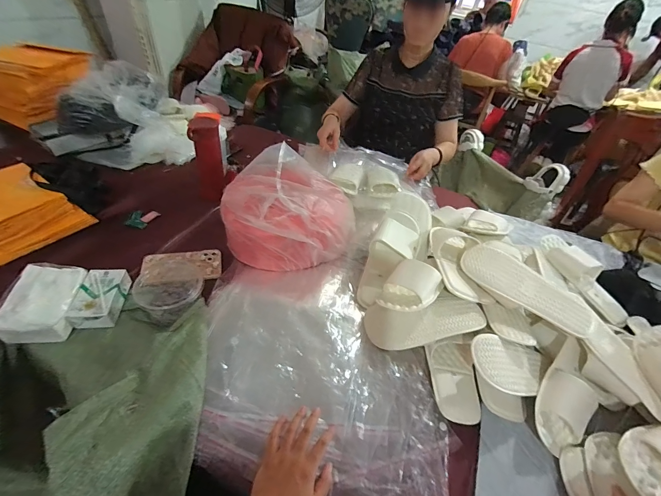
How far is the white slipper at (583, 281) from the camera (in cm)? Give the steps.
Edge pixels: (544, 236), (626, 320)
True size across the view ≈ 26.6 cm
Size in pixels = sqrt((626 - 544)^2 + (320 - 236)^2) = 117 px
Focal length ≈ 300 px
Depth = focal length * true size / size in pixels = 300 * 26.6 / 117 = 68.2 cm
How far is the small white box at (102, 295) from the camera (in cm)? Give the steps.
Edge pixels: (112, 269), (86, 328)
True size across the view ≈ 12.4 cm
Size in pixels = sqrt((112 - 86)^2 + (328 - 269)^2) = 64 px
Depth = focal length * true size / size in pixels = 300 * 12.4 / 64 = 58.1 cm
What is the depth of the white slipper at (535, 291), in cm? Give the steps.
Edge pixels: (463, 253), (592, 329)
True size across the view ≈ 31.7 cm
Size in pixels = sqrt((592 - 463)^2 + (329 - 253)^2) = 150 px
Depth = focal length * true size / size in pixels = 300 * 31.7 / 150 = 63.4 cm
